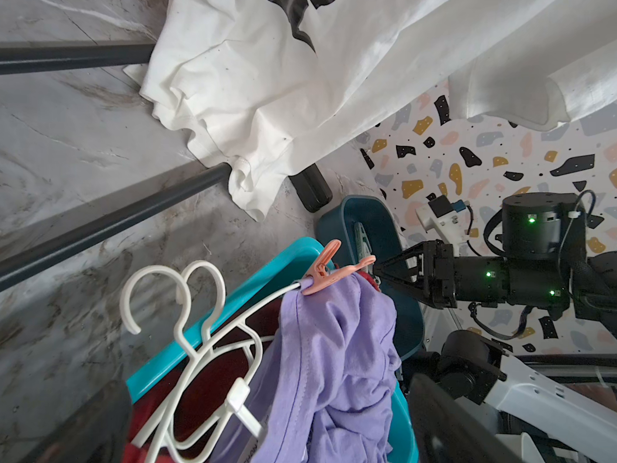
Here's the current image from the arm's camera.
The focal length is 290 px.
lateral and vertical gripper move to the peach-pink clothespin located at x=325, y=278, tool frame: Right by 51 millimetres; down by 72 millimetres.
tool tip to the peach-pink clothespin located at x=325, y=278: 179 millimetres.
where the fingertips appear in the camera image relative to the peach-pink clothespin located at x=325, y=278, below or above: Below.
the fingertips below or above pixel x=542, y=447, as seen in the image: Above.
